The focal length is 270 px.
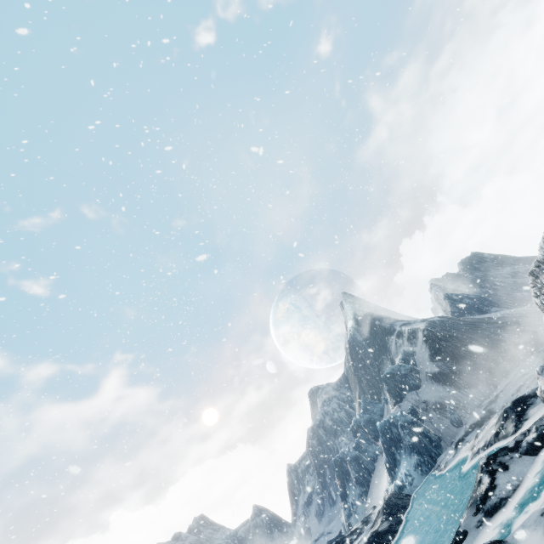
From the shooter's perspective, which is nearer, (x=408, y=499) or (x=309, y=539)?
(x=408, y=499)

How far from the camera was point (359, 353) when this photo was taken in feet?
196

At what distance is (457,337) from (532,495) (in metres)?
31.1

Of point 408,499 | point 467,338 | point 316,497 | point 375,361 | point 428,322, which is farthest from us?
point 316,497

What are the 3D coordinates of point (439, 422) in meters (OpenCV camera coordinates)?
(18.90, 16.98, 30.78)

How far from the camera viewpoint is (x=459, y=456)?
21.5 metres

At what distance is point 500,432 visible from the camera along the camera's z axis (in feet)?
54.1

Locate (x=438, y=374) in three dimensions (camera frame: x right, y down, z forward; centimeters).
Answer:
(2138, 1318, 3500)

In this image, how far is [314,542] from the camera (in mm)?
52281

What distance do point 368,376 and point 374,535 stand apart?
37656mm

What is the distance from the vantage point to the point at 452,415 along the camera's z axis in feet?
97.6

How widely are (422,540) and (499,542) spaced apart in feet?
32.7

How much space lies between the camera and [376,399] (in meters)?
51.6

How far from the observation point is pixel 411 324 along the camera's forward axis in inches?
1914

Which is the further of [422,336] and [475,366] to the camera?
[422,336]

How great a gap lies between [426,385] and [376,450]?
14318 mm

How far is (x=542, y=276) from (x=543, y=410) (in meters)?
7.43

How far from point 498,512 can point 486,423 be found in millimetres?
12986

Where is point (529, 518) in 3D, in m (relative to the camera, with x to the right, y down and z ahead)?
(7.59, 7.26, 8.00)

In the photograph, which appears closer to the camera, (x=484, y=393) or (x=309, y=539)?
(x=484, y=393)

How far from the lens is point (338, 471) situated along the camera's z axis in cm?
4206

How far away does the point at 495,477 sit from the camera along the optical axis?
11.0m

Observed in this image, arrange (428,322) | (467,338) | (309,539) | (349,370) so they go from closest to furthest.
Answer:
(467,338)
(428,322)
(349,370)
(309,539)
